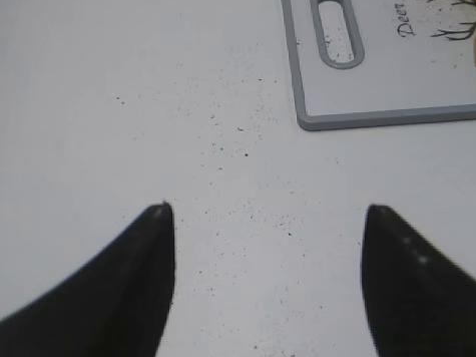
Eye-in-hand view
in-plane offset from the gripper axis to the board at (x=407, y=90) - 12cm right and 6cm down
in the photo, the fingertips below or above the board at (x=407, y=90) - below
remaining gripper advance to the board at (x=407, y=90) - 30cm
